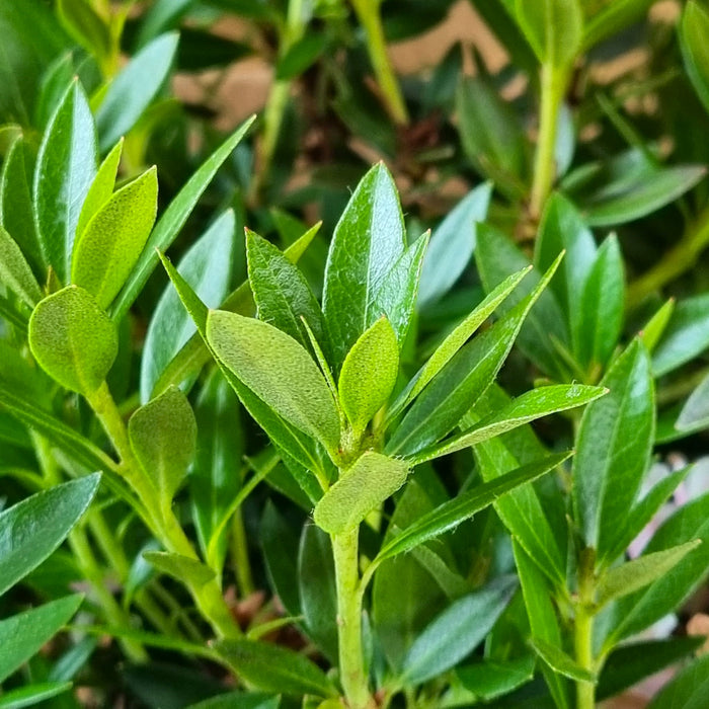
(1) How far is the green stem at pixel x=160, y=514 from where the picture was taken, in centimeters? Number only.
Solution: 20.2
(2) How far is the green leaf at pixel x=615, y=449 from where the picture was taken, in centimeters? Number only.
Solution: 20.7
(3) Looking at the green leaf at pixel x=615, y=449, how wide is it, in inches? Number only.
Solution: 0.5
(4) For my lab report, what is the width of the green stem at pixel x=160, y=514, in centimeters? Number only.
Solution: 0.4
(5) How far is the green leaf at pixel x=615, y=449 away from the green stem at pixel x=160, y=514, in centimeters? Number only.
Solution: 7.1
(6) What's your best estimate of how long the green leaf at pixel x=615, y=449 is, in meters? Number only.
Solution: 0.033
